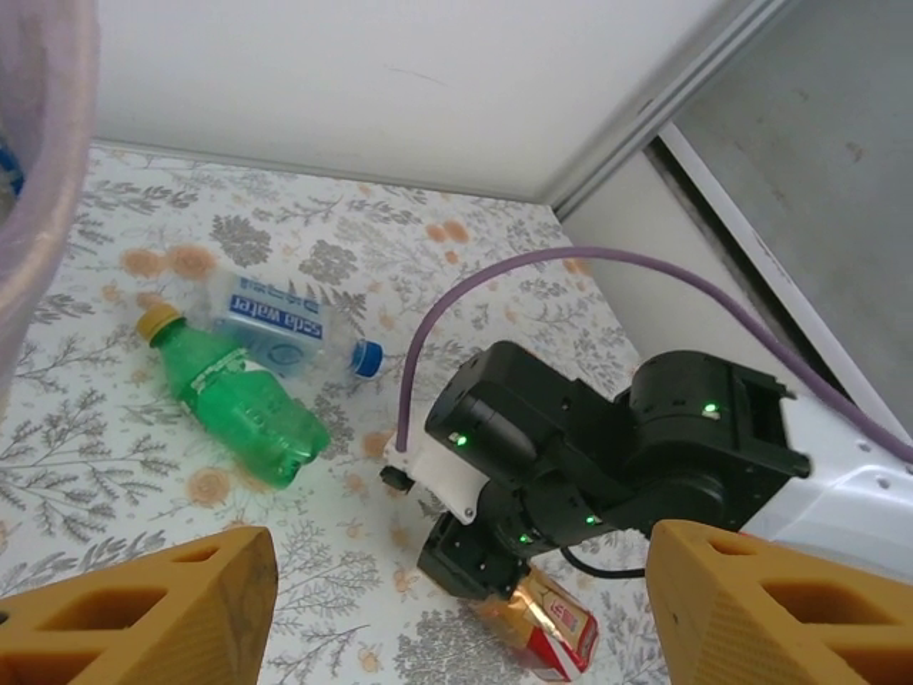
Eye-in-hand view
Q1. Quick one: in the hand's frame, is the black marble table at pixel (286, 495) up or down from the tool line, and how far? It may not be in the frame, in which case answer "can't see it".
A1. can't see it

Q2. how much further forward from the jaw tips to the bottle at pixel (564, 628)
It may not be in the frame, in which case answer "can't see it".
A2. about 0.226 m

